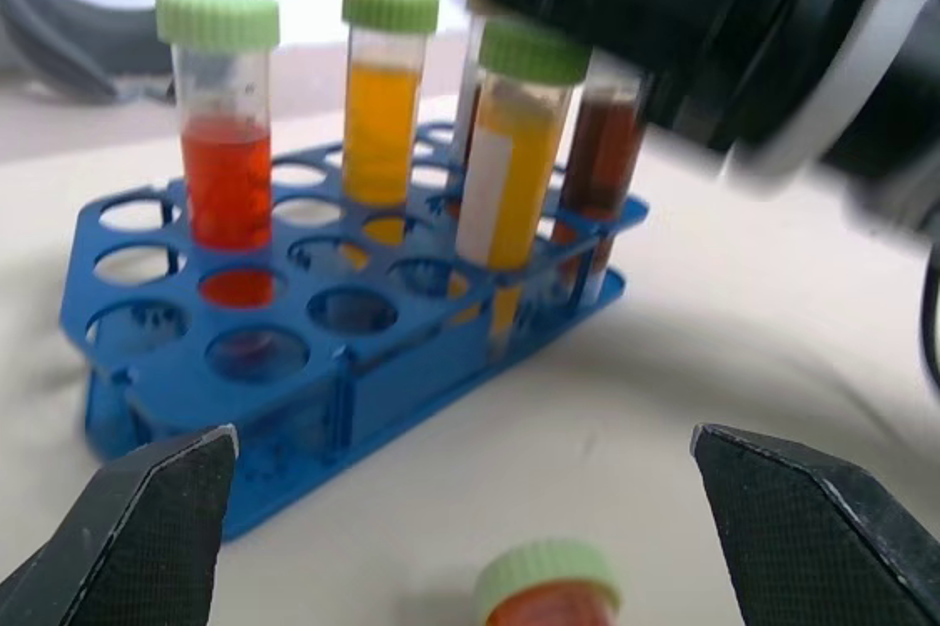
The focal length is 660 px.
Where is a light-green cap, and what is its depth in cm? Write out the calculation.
Location: (222, 20)
Edges: (157, 20), (277, 20)
Span in pixels = 277 - 157 = 120 px
Actual span ≈ 3.5 cm
Distance from the camera = focal length × actual span / span in pixels = 660 × 3.5 / 120 = 19.2 cm
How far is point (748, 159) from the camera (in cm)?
18.9
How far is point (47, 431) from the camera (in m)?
0.22
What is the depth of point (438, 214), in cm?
28.0
